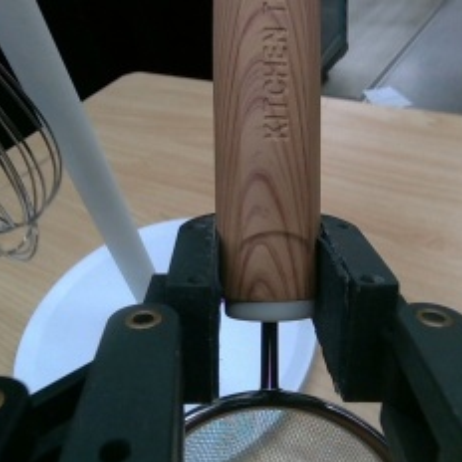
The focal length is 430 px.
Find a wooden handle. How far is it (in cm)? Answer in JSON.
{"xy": [267, 150], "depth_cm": 9.3}
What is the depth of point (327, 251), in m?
0.091
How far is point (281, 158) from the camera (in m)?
0.093
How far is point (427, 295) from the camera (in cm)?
29.1
